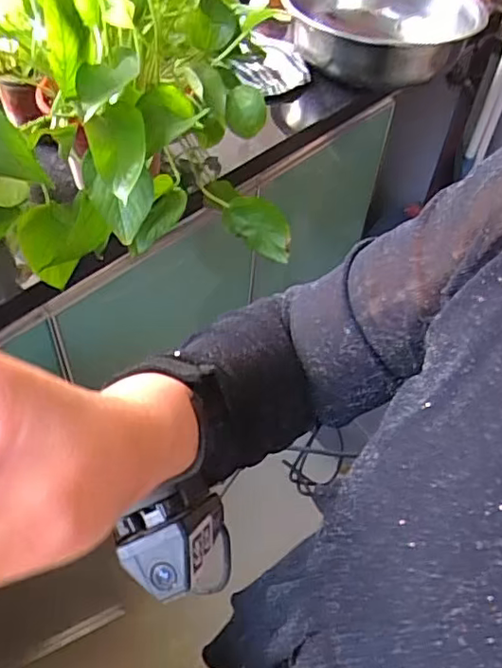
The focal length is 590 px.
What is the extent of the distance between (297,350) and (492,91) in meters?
1.216

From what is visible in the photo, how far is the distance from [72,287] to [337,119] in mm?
565

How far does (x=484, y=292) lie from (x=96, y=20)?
52.0 cm

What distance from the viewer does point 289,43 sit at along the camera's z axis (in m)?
1.049

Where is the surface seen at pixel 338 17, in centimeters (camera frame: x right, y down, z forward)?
(16.0, -57.7, 110.4)

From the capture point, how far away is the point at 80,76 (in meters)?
0.521

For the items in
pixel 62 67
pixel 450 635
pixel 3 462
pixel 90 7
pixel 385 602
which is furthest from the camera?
pixel 90 7

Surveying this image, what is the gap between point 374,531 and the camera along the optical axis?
0.851ft

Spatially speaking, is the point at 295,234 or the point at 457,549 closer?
the point at 457,549

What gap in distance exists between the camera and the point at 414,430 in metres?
0.262

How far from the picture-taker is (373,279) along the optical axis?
0.314 meters

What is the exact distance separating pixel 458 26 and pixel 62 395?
1.130 meters

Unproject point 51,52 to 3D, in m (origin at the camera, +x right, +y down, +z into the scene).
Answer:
(-0.156, -0.220, 0.472)

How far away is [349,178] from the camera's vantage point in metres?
1.486

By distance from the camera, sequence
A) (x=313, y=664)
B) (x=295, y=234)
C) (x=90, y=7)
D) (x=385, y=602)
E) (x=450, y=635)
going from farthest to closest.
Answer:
(x=295, y=234)
(x=90, y=7)
(x=313, y=664)
(x=385, y=602)
(x=450, y=635)

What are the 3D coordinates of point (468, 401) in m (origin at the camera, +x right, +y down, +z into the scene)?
(0.090, 0.028, 0.244)

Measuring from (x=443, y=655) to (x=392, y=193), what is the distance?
1.474 metres

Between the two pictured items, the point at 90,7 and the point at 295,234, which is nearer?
the point at 90,7

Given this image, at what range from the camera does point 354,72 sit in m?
0.976

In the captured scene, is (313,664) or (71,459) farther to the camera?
(313,664)

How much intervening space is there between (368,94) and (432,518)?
936mm

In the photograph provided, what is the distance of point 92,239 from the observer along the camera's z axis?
579mm

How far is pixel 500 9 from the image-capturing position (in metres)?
1.278
